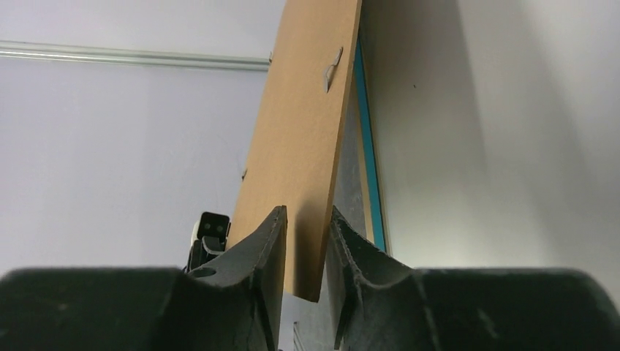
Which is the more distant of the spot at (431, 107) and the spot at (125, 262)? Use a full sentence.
Between the spot at (431, 107) and the spot at (125, 262), the more distant from the lens is the spot at (125, 262).
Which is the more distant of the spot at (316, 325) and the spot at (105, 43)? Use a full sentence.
Between the spot at (316, 325) and the spot at (105, 43), the more distant from the lens is the spot at (105, 43).
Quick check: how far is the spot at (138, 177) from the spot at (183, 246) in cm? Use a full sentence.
The distance of the spot at (138, 177) from the spot at (183, 246) is about 21.5 cm.
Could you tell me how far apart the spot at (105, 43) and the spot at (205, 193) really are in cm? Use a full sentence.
A straight line from the spot at (105, 43) to the spot at (205, 193) would be 46.3 cm long.
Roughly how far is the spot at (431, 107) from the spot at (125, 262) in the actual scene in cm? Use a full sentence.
Measured point to point, the spot at (431, 107) and the spot at (125, 262) are 84.3 cm apart.
